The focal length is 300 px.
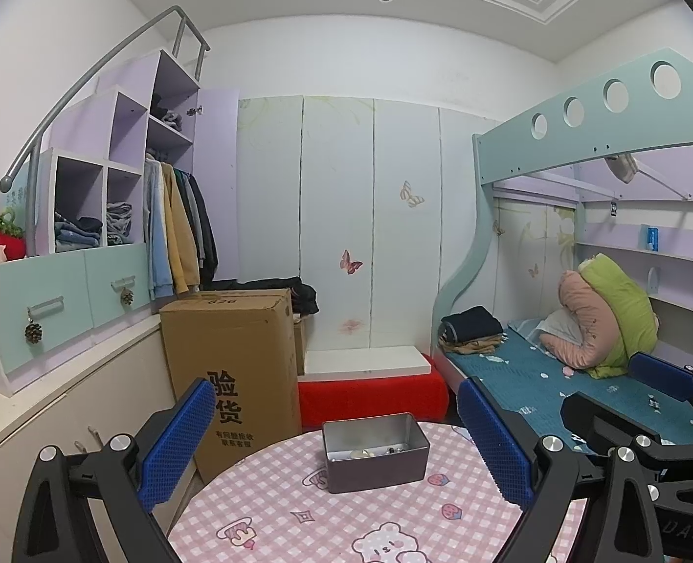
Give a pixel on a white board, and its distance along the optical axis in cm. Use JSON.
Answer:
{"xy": [367, 362], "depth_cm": 155.1}

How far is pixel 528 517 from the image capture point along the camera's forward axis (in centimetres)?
4.1

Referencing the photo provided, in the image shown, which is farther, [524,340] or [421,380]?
[524,340]

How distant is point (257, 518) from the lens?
0.960 ft

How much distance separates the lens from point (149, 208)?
99.9 centimetres

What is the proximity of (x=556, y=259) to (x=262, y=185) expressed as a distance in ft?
6.484

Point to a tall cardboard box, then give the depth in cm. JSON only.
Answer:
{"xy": [235, 369], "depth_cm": 95.3}

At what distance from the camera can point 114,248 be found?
2.605 ft

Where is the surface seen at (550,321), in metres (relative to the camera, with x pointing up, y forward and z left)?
(-0.212, 1.422, -1.160)

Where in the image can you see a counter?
(44, 394)

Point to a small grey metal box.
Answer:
[375,452]

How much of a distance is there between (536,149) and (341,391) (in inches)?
56.67

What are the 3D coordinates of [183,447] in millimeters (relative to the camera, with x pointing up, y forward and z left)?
(-53, 77, 53)

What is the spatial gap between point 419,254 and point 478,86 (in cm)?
123.8

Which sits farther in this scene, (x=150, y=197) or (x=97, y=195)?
(x=150, y=197)

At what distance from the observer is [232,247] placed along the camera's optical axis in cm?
153.8

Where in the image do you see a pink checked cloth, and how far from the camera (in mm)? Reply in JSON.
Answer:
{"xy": [299, 521], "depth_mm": 295}

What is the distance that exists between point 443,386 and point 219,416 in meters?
1.084

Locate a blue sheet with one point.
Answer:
[582,389]

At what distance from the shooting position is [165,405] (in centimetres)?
89.2

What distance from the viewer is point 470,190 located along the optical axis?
1661 mm

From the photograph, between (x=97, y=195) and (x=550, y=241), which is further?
(x=550, y=241)

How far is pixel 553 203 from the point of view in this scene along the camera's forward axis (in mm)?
1683
